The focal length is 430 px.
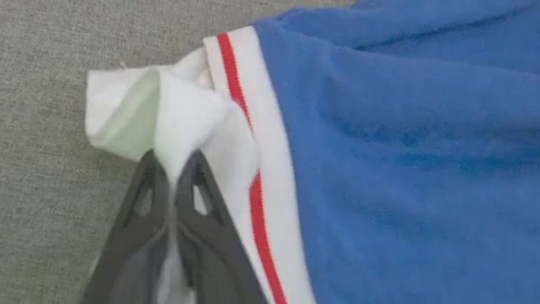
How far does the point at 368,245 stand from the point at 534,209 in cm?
6.8

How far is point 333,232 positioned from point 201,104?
2.63 inches

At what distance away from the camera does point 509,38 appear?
211 mm

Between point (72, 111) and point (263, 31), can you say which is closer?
point (72, 111)

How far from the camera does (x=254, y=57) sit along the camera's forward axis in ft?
0.499

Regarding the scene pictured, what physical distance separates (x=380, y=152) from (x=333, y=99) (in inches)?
1.04

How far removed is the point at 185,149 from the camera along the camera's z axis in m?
0.095

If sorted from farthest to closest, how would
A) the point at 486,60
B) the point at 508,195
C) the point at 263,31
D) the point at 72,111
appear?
1. the point at 486,60
2. the point at 508,195
3. the point at 263,31
4. the point at 72,111

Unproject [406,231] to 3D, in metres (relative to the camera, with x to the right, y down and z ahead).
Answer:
(0.045, 0.027, 0.161)

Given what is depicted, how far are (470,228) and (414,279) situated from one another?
30 mm

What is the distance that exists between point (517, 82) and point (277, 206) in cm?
10.1

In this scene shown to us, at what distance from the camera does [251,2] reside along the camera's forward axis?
17.9 centimetres

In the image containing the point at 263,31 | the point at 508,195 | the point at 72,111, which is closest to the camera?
the point at 72,111

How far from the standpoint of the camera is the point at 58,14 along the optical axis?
14.6 cm

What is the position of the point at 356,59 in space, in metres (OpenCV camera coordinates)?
(0.030, -0.034, 0.162)

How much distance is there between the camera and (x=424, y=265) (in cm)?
16.0

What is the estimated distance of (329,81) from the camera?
15.7 centimetres

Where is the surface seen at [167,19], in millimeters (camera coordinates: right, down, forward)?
(-39, -53, 162)

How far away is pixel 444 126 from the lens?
0.555ft

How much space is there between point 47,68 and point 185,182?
0.285ft

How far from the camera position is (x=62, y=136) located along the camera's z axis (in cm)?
13.3

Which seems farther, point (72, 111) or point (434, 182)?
point (434, 182)
